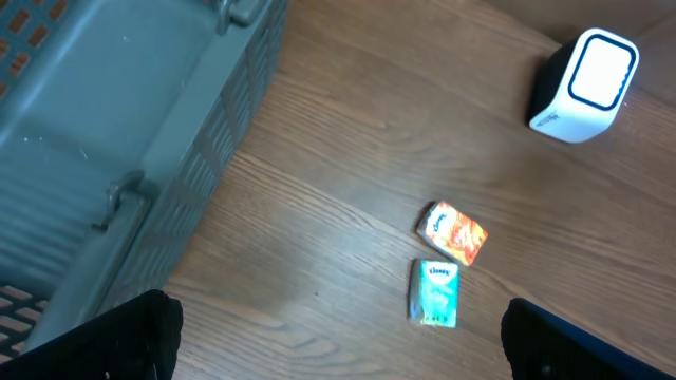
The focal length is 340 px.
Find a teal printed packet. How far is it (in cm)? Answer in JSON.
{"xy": [435, 274], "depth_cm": 41.2}
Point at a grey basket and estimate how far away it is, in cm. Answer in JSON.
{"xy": [134, 75], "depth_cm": 39.3}
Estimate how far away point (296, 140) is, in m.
0.438
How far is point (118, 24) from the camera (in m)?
0.399
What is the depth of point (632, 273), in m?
0.486
